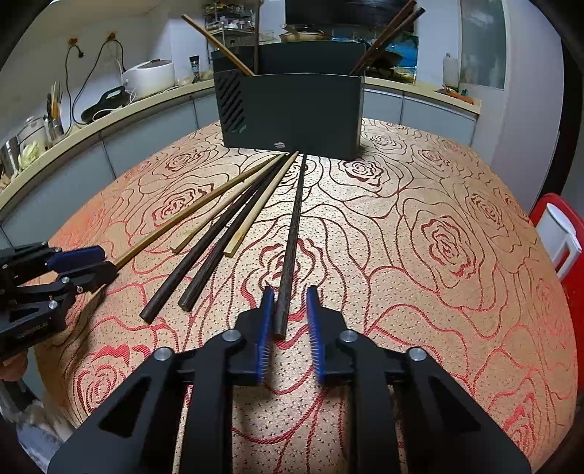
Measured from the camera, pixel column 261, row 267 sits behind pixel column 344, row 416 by 7.1 centimeters.
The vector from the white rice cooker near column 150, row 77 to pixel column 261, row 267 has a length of 118.2 centimeters.
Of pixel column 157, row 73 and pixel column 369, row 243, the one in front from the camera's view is pixel column 369, row 243.
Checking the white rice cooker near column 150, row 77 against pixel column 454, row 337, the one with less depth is pixel column 454, row 337.
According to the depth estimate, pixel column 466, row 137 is 73.8 centimeters from the camera.
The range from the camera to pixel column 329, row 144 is 27.0 centimeters.
